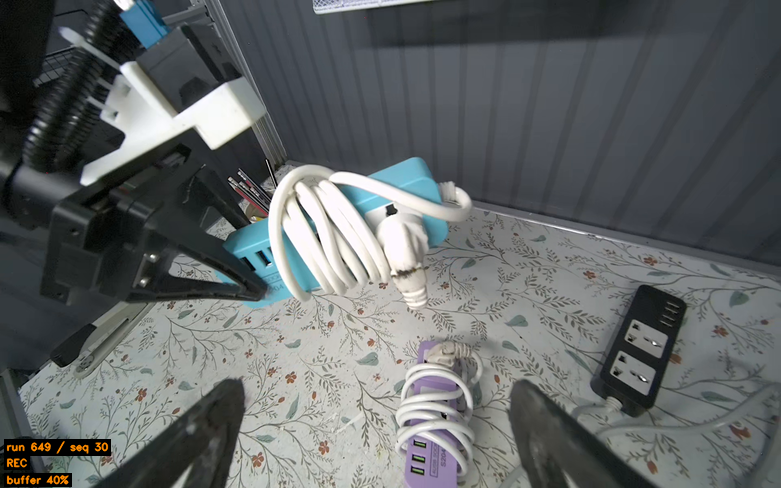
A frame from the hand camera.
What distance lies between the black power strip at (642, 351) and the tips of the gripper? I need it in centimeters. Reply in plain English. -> It measures 39.3 centimeters.
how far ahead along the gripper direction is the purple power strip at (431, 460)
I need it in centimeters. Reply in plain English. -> 8.6 centimeters in the pointing direction.
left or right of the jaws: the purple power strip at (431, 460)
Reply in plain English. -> The purple power strip at (431, 460)? right.
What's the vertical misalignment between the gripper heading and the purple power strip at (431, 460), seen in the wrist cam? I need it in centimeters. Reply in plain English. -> Go 21.0 centimeters down.
